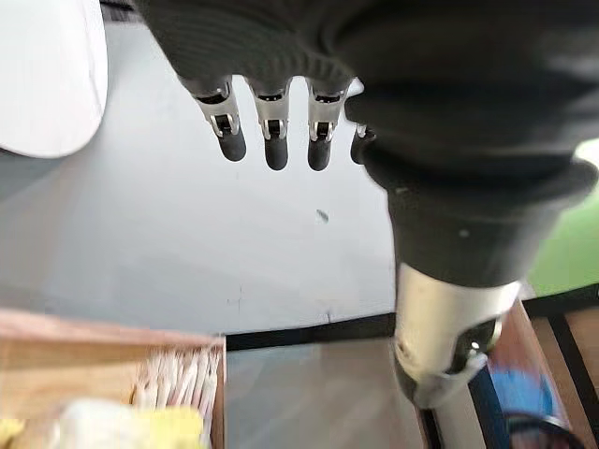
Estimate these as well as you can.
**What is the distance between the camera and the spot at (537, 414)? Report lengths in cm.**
~19.0 centimetres

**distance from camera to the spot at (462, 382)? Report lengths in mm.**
~129 millimetres

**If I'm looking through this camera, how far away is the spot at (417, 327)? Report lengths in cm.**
~8.8 centimetres

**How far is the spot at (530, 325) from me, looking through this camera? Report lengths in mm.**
~223 millimetres

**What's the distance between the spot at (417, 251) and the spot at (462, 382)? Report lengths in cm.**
~10.0 centimetres

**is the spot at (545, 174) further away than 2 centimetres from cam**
yep

